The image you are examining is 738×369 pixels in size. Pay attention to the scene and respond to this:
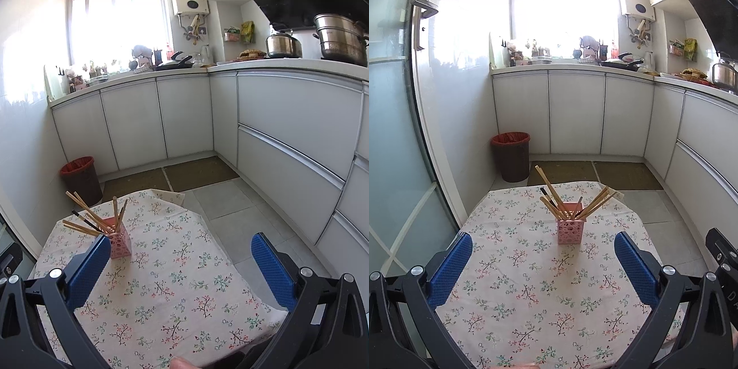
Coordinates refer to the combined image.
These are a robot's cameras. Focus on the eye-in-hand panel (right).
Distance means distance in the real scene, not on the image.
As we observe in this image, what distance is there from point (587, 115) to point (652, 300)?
4.214ft

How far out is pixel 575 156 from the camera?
4.652ft

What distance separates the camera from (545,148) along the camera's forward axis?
1.37 meters

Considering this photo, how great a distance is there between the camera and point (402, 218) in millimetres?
283

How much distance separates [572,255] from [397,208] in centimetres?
46.1

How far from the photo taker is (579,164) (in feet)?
4.59

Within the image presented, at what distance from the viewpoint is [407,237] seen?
0.28 meters

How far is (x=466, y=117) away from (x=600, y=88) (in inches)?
35.57

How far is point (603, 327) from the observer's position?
27.8cm

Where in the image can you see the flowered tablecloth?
[516,297]

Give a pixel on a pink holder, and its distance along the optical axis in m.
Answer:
[570,227], 0.446 m

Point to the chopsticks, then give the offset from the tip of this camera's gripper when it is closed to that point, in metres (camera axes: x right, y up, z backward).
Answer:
(553, 191), offset (0.006, 0.016, -0.339)

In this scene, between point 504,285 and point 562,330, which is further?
point 504,285

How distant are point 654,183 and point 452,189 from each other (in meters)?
1.30

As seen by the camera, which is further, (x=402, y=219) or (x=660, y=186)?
(x=660, y=186)

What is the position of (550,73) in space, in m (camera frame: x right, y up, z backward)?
(-0.015, 0.760, -1.022)

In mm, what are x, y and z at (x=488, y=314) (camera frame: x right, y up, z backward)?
(-146, -299, -301)

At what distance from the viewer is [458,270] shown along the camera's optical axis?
8.3 cm

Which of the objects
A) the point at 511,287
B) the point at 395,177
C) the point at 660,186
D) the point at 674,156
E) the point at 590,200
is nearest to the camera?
the point at 395,177

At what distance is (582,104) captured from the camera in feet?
3.77
